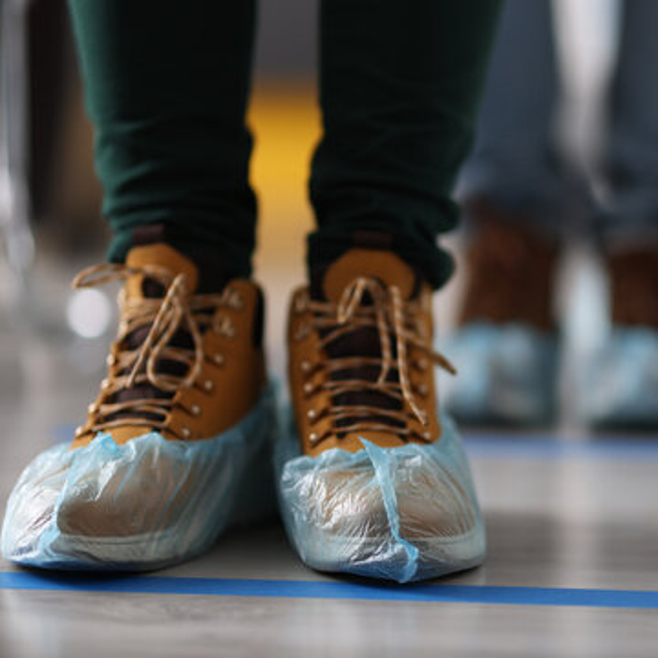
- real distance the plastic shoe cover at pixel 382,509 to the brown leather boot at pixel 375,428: 7.4 centimetres
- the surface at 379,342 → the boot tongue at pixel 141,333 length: 14.1 centimetres
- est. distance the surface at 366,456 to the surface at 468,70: 25.6 centimetres
